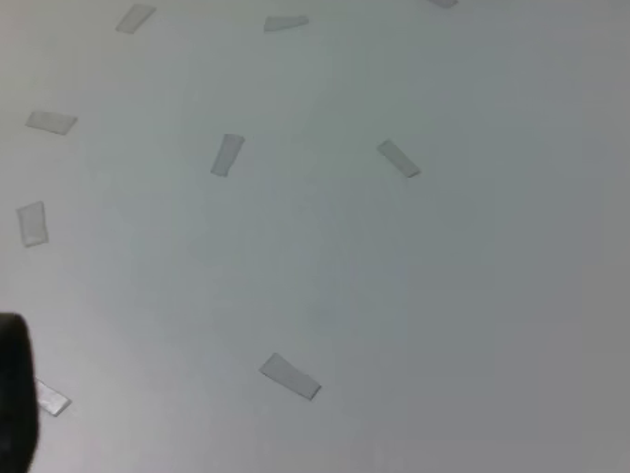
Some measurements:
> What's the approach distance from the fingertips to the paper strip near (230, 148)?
around 356 millimeters
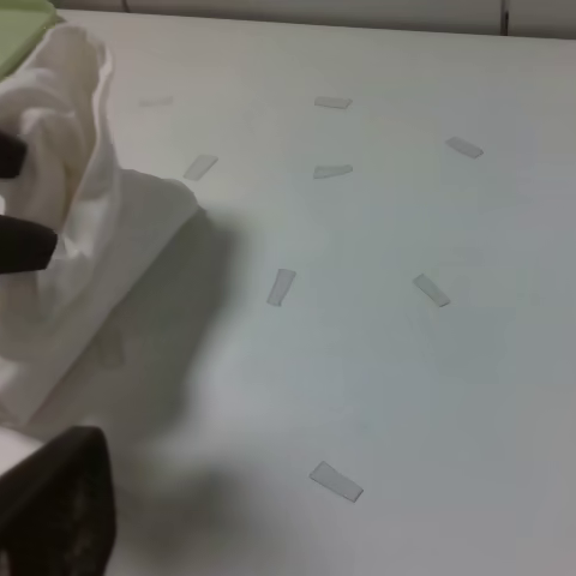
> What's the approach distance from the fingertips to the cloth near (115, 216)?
around 291 millimeters
